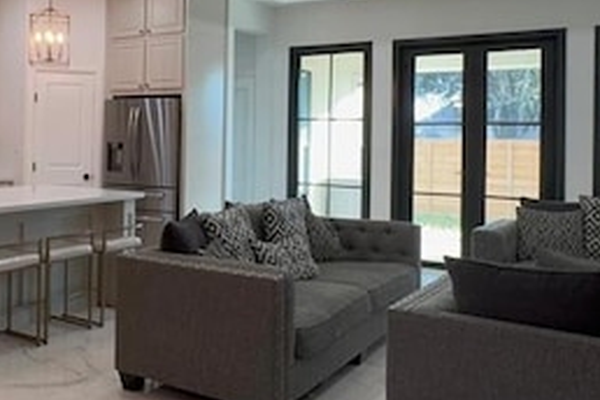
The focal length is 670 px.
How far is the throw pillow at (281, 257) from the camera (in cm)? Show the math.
Endpoints: (253, 242), (319, 271)
True size ≈ 42.3 cm
Apparent size = √((319 - 253)² + (271 - 242)²) = 72 px
Distance = focal length × true size / apparent size = 670 × 42.3 / 72 = 393.6 cm
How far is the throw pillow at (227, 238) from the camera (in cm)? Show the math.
Endpoints: (203, 234), (255, 234)
True size ≈ 28.7 cm
Apparent size = 255 - 203 = 52 px
Distance = focal length × true size / apparent size = 670 × 28.7 / 52 = 369.8 cm
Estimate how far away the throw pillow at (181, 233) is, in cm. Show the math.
Endpoints: (160, 239), (208, 239)
True size ≈ 25.4 cm
Apparent size = 208 - 160 = 48 px
Distance = focal length × true size / apparent size = 670 × 25.4 / 48 = 354.5 cm
